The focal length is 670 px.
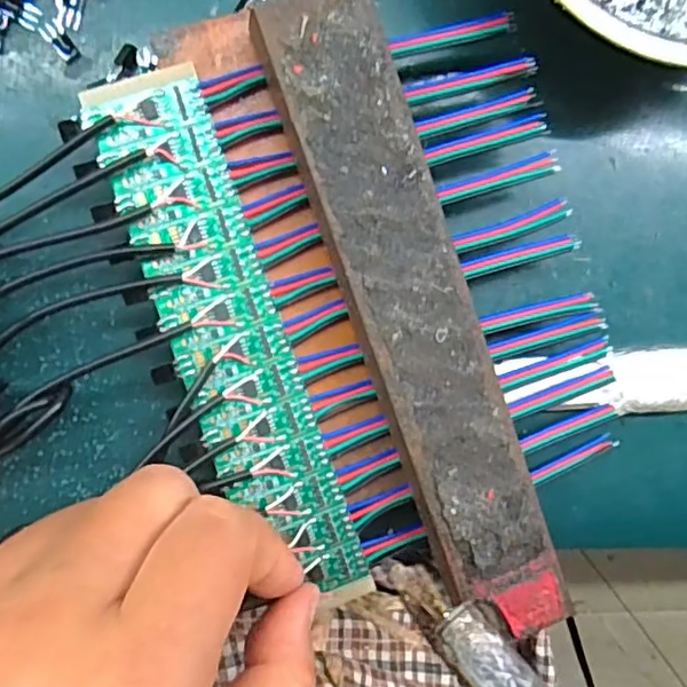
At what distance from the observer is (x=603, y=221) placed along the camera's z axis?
23.0cm

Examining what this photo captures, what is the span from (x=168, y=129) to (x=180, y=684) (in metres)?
0.143

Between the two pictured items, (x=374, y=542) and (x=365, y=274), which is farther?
(x=374, y=542)

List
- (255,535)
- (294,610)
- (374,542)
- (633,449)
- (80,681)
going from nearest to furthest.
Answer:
(80,681)
(255,535)
(294,610)
(374,542)
(633,449)

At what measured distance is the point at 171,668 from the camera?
128 millimetres

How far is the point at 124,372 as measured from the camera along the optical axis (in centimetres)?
21.1

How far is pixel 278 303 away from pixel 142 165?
0.055m

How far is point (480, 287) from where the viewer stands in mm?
229

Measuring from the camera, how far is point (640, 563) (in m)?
1.020

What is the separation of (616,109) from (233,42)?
0.130 metres

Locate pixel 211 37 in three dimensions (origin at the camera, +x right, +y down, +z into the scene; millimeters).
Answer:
(-38, -88, 193)

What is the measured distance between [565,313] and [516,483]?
5.8 cm

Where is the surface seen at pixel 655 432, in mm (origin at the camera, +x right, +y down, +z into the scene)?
(111, 32, 238)

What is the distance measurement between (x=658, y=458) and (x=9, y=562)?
0.208m

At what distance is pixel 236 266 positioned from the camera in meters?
0.198

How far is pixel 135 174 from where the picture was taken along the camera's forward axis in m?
0.191

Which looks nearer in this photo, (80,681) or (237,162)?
(80,681)

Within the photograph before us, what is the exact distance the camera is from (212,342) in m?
0.198

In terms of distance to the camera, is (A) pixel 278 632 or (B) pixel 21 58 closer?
(A) pixel 278 632

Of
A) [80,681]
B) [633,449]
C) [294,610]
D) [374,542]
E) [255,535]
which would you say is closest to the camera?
[80,681]

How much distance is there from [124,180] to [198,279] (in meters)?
0.035

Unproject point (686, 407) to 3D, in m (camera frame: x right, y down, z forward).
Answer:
(0.118, 0.022, 0.230)

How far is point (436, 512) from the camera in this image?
190mm
